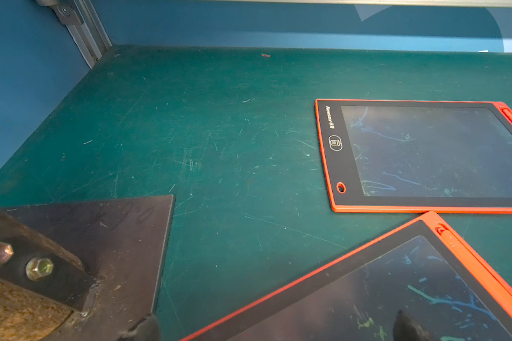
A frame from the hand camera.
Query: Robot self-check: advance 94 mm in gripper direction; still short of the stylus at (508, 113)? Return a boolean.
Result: true
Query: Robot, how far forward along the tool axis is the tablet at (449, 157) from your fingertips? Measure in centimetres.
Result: 14.5 cm
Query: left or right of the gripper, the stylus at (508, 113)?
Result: right
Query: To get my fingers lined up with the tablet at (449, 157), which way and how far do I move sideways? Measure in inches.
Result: right by 6.4 in
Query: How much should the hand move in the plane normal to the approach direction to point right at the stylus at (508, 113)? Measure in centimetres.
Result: right by 25.8 cm, then up by 3.6 cm
